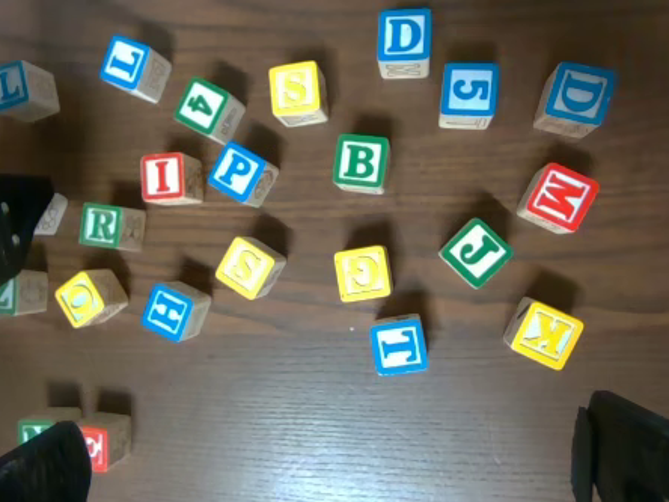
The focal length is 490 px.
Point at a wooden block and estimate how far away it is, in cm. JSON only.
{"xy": [20, 82], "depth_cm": 33.7}
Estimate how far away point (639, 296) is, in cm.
28.7
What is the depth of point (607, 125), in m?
0.288
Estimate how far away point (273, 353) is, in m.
0.335
